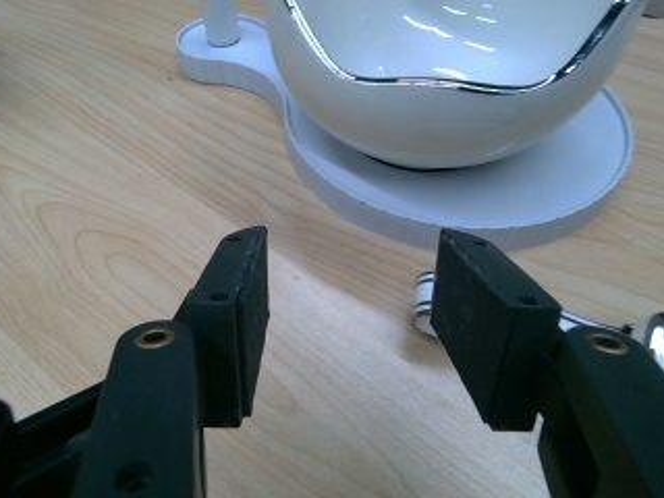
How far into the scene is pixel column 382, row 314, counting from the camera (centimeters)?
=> 17.1
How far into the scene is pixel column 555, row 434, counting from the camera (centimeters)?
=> 7.1
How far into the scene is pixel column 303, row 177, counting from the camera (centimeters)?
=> 21.0
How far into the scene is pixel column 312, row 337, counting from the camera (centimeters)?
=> 16.4
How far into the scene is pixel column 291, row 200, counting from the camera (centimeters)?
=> 20.6
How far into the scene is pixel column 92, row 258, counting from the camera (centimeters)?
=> 18.5
